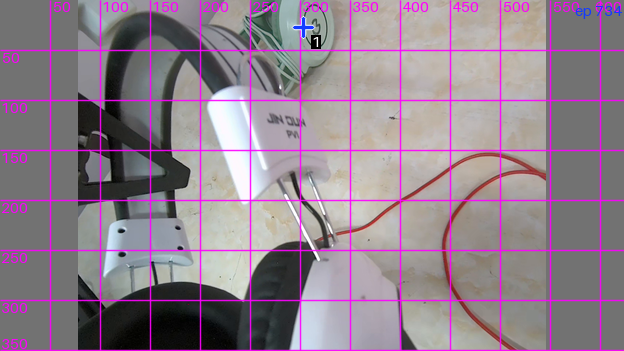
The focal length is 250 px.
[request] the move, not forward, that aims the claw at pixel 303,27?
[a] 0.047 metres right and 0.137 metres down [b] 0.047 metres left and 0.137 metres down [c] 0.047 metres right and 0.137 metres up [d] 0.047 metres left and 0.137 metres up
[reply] [d] 0.047 metres left and 0.137 metres up
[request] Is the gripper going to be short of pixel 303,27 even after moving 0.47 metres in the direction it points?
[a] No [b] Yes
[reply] [a] No
